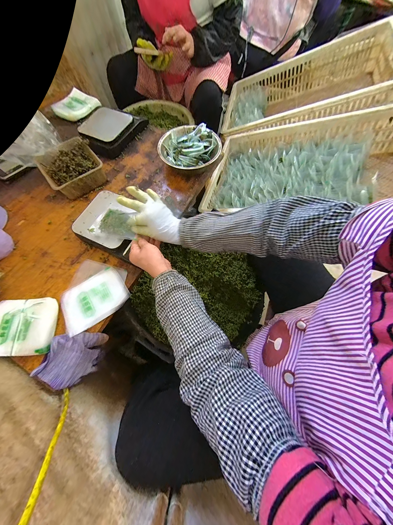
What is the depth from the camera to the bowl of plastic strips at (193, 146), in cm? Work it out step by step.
Opposite edges: (157, 147), (221, 146)
True size across the line of sight ≈ 20.9 cm
Size in the image = √((221 - 157)² + (147 - 146)²) = 64 px
Focal length ≈ 170 px
Distance from the camera = focal length × true size / size in the image = 170 × 20.9 / 64 = 55.5 cm
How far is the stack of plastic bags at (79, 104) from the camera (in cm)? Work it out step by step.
Opposite edges: (51, 108), (101, 105)
True size across the line of sight ≈ 20.1 cm
Size in the image = √((101 - 51)² + (108 - 105)²) = 50 px
Distance from the camera = focal length × true size / size in the image = 170 × 20.1 / 50 = 68.3 cm
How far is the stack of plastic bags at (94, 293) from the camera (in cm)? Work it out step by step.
Opposite edges: (88, 259), (88, 329)
True size across the line of sight ≈ 16.7 cm
Size in the image = 329 - 259 = 70 px
Distance from the camera = focal length × true size / size in the image = 170 × 16.7 / 70 = 40.6 cm
